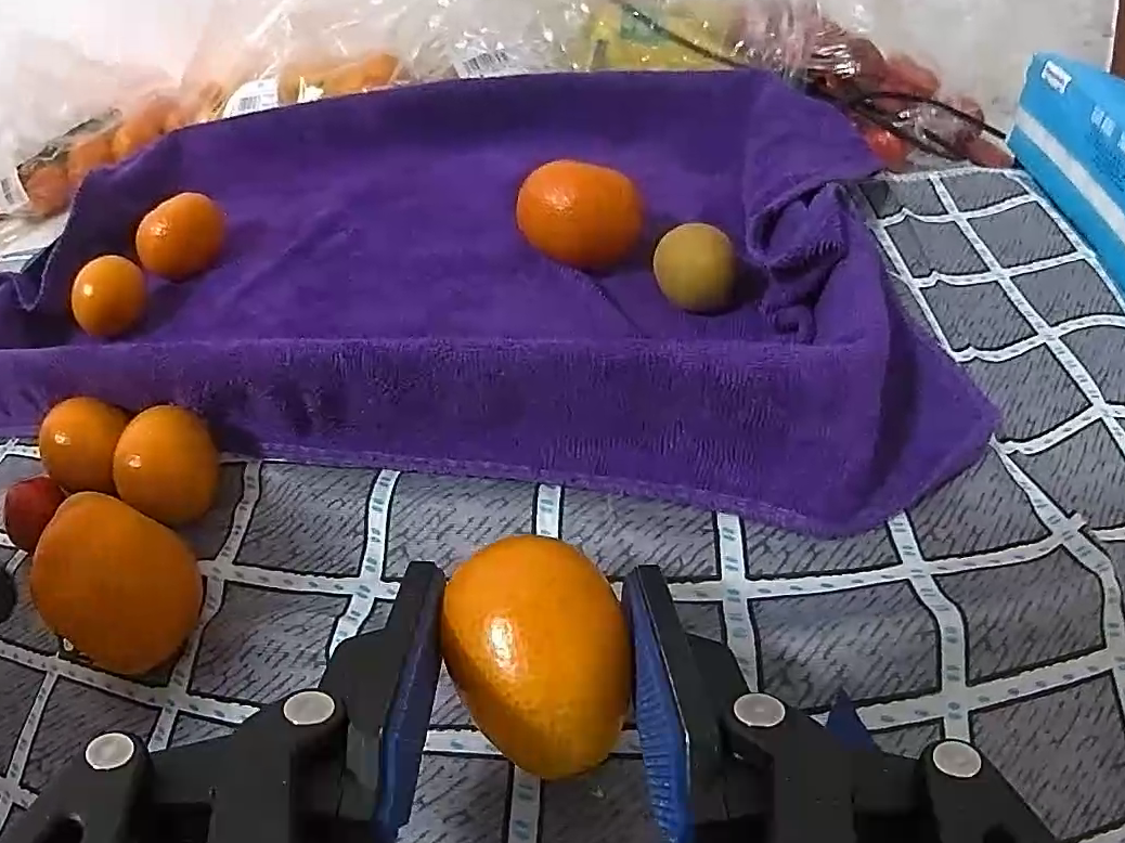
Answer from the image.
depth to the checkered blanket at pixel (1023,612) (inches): 4.2
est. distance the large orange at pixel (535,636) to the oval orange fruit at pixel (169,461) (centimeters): 11.5
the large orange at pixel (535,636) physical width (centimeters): 2.9
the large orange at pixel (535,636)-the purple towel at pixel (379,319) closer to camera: large orange
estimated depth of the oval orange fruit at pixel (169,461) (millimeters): 158
